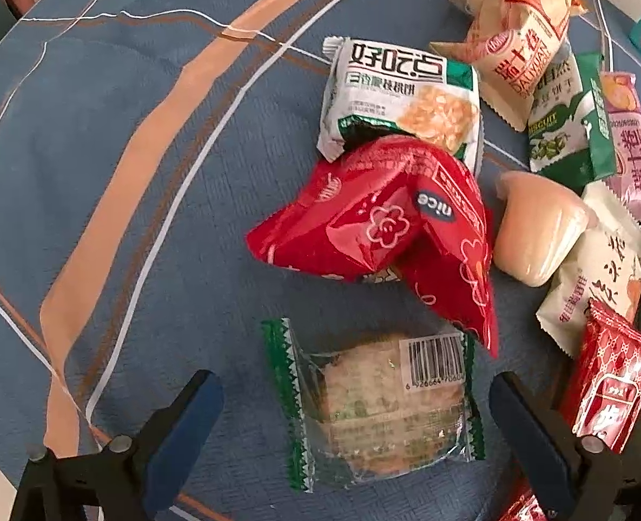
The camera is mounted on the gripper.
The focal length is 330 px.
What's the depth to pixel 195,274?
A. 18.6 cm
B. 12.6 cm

B. 12.6 cm

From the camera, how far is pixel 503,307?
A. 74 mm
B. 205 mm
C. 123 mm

C. 123 mm

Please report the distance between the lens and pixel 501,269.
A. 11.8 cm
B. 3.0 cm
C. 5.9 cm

A. 11.8 cm

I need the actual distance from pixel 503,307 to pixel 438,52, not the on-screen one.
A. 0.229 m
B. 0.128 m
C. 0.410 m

B. 0.128 m

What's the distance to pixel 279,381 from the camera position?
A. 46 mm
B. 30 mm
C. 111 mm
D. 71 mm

C. 111 mm

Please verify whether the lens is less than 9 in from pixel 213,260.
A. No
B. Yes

B. Yes

